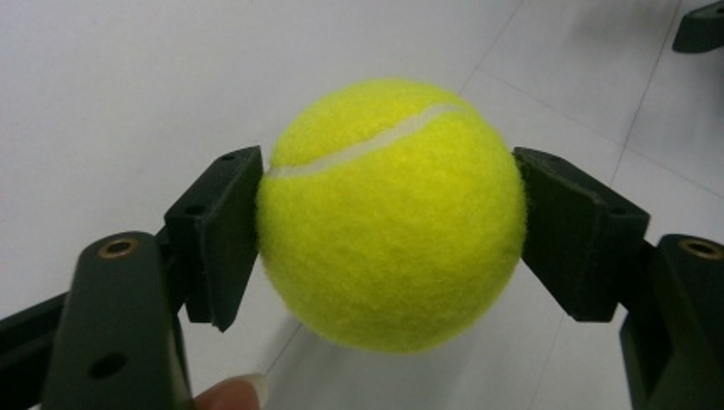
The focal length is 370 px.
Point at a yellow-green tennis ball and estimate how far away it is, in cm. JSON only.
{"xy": [390, 217], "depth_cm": 6.1}
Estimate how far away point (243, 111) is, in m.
0.187
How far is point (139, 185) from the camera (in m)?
0.164
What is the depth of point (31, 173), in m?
0.162
